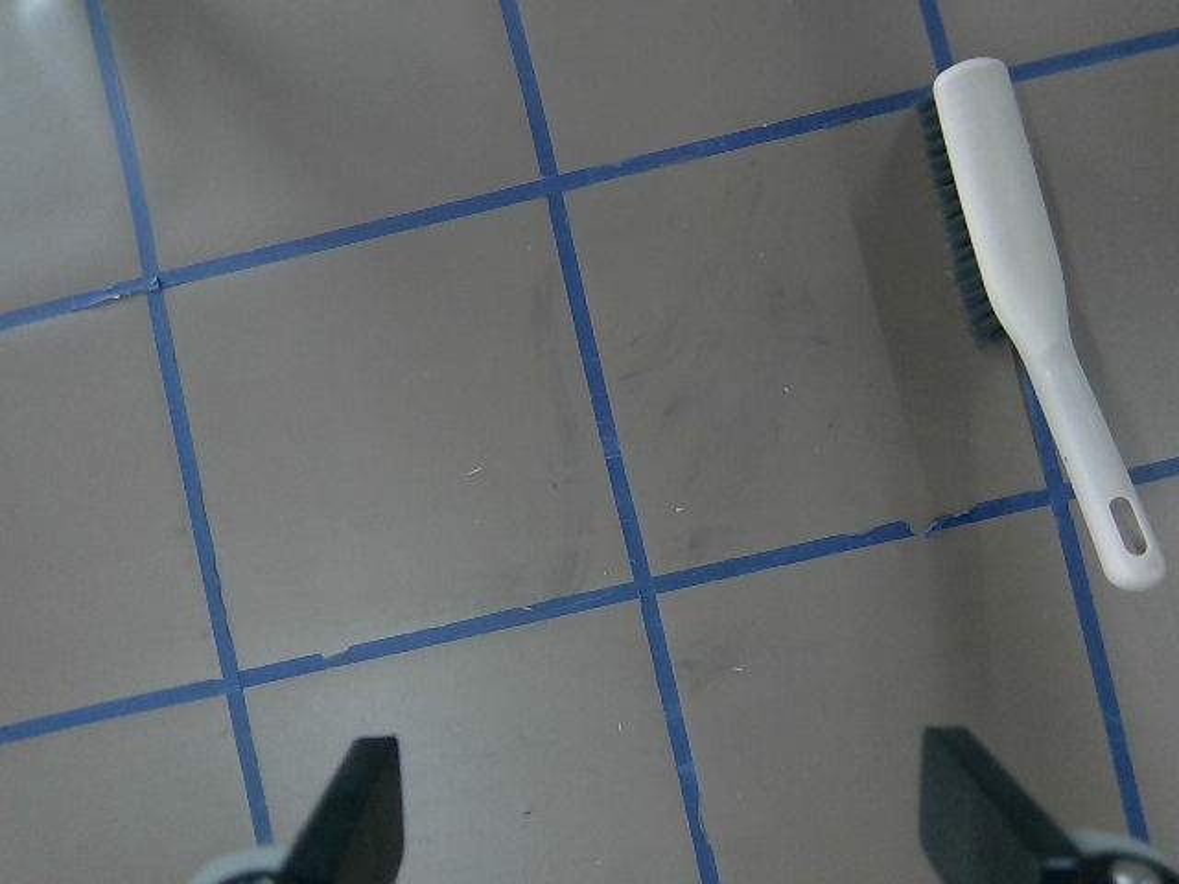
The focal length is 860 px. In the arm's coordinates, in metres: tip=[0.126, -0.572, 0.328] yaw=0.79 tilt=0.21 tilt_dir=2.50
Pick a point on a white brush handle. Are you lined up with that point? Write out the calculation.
White brush handle: pixel (988, 151)
Spot straight below the gripper: (640, 604)
Gap right in the image ≈ 0.183 m
Gap up in the image ≈ 0.229 m
Image right, in the arm's axes = (cos(yaw), sin(yaw)) = (cos(0.79), sin(0.79)) = (0.704, 0.710)
Image up, in the arm's axes = (-sin(yaw), cos(yaw)) = (-0.710, 0.704)
Move = gap right * image right + gap up * image up = 0.183 * (0.704, 0.710) + 0.229 * (-0.710, 0.704) = (-0.034, 0.291) m
New position = tip + move = (0.126, -0.572) + (-0.034, 0.291) = (0.092, -0.281) m
Distance to move = sqrt((-0.034)^2 + 0.291^2) = 0.293 m
Lined up (within 0.02 m)? 0.293 >= 0.02, so no
